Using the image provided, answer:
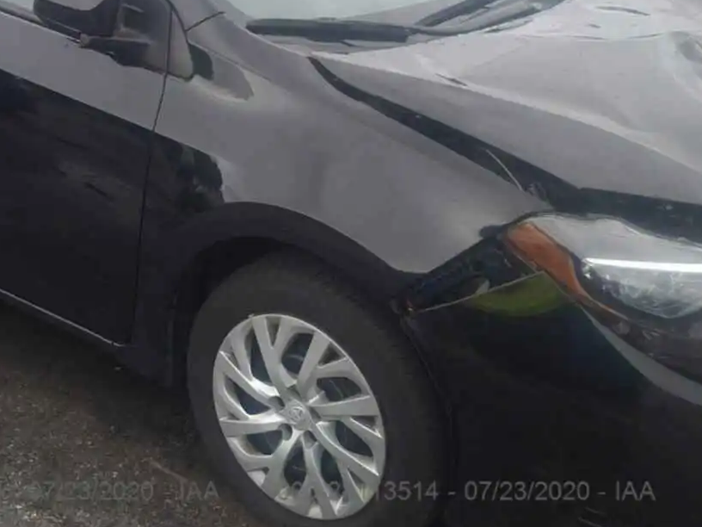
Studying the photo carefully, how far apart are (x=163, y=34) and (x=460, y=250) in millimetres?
889

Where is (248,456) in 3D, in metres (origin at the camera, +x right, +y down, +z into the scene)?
(-0.24, 0.44, 2.91)

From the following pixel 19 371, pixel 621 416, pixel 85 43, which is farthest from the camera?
pixel 19 371

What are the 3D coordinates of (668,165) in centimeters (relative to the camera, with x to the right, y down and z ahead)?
(62, -19, 252)

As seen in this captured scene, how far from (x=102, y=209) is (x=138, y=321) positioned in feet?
0.93

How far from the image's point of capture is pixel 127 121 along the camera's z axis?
283 cm

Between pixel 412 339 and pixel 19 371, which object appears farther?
pixel 19 371

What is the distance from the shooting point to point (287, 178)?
259cm

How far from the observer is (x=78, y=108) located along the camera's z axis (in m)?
2.90

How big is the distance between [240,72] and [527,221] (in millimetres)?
730

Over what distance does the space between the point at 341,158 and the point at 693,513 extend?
94cm

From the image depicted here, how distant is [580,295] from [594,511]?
44cm

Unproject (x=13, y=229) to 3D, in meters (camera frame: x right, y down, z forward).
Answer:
(-0.86, -0.09, 3.15)

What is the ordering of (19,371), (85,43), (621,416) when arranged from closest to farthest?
(621,416)
(85,43)
(19,371)

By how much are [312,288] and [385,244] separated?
0.75 feet

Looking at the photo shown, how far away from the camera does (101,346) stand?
3.14 metres

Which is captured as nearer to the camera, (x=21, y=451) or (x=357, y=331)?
(x=357, y=331)

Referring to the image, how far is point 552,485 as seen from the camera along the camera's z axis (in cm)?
248

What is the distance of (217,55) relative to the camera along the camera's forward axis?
2748mm

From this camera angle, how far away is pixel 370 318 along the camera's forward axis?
2562 mm

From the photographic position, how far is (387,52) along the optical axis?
9.15 feet

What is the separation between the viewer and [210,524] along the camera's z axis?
9.79 ft

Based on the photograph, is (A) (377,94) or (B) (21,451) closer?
(A) (377,94)
